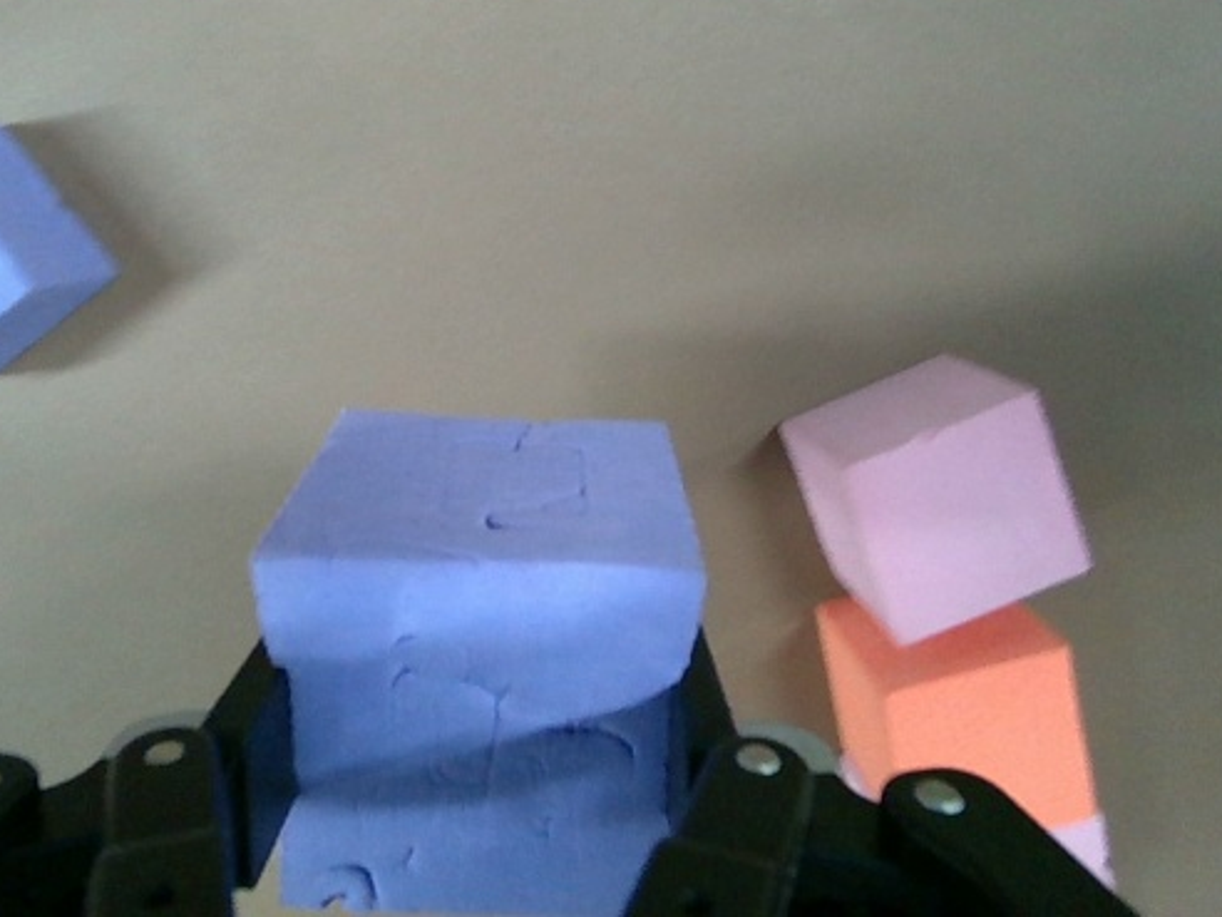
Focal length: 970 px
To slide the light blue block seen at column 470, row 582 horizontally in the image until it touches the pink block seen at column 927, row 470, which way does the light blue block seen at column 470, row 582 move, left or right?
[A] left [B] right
[B] right

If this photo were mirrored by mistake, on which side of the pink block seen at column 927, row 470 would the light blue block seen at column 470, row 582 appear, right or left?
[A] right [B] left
[A] right

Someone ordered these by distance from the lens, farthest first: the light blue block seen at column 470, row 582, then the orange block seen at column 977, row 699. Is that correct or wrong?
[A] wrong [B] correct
[A] wrong

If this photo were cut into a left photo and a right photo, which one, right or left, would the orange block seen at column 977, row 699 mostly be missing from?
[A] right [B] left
[B] left

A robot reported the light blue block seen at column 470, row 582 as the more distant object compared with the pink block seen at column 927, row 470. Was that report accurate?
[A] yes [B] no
[B] no

